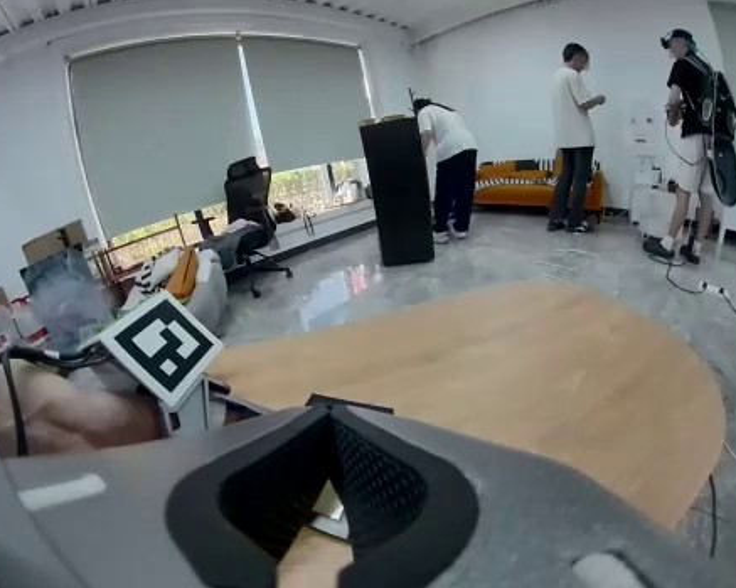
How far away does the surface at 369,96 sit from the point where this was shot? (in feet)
9.6 ft
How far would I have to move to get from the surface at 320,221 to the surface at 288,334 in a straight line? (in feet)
5.8 ft
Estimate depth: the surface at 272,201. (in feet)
8.4 ft
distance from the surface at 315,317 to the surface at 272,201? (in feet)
5.8 ft
